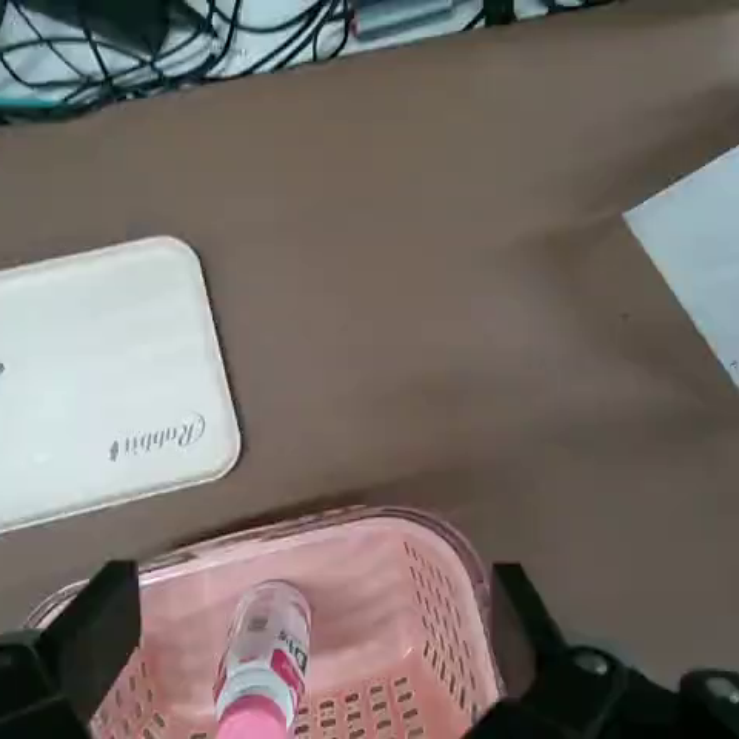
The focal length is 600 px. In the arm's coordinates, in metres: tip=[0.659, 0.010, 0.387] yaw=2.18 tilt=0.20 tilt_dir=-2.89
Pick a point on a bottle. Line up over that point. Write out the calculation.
Bottle: pixel (259, 675)
Where the gripper would land: (318, 461)
Offset right in the picture ≈ -0.037 m
Offset up in the picture ≈ -0.117 m
Picture right, in the arm's axes = (cos(yaw), sin(yaw)) = (cos(2.18), sin(2.18)) = (-0.572, 0.820)
Picture up, in the arm's axes = (-sin(yaw), cos(yaw)) = (-0.820, -0.572)
Move = offset right × picture right + offset up × picture up = -0.037 × (-0.572, 0.820) + (-0.117) × (-0.820, -0.572) = (0.117, 0.037) m
New position = tip + move = (0.659, 0.010) + (0.117, 0.037) = (0.776, 0.047) m
Distance to move = √(0.117² + 0.037²) = 0.123 m
Already lined up (within 0.02 m)? 0.123 ≥ 0.02, so no
